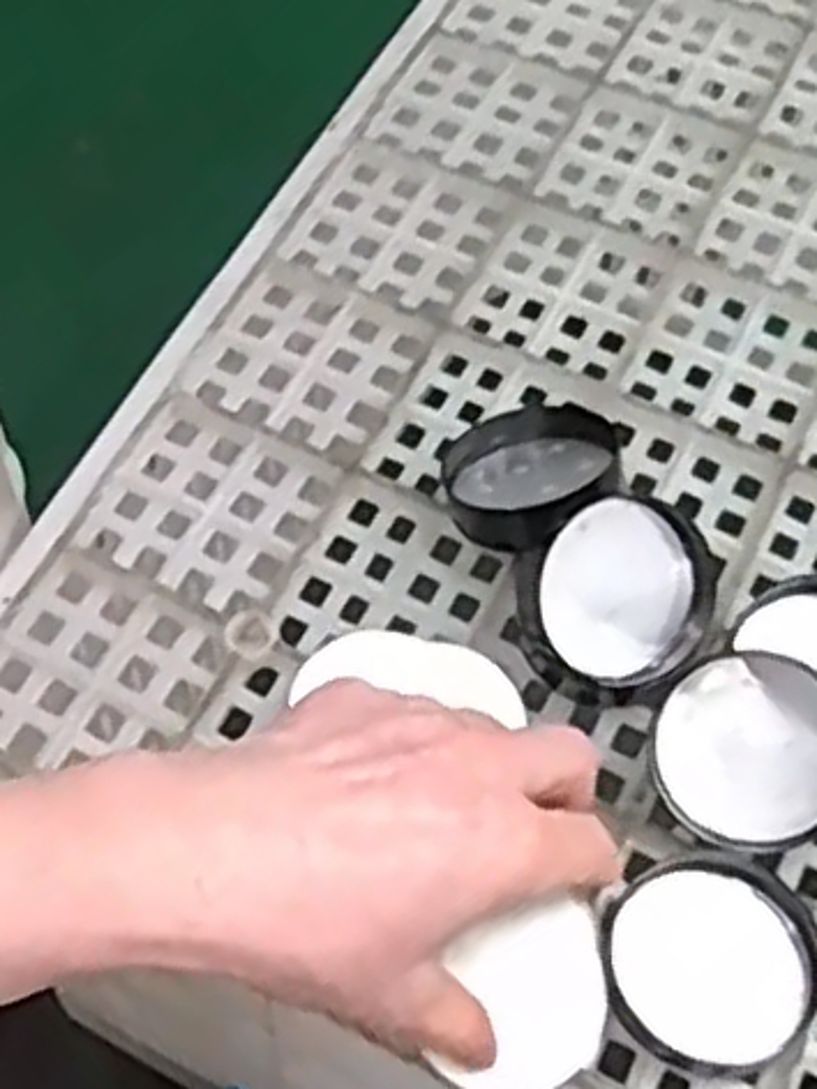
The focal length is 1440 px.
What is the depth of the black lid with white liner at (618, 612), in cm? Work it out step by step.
Edge pixels: (618, 492), (618, 706)
Physical size ≈ 7.5 cm
Size in the image = 706 - 492 = 214 px
Distance from the camera = focal length × physical size / size in the image = 1440 × 7.5 / 214 = 50.5 cm
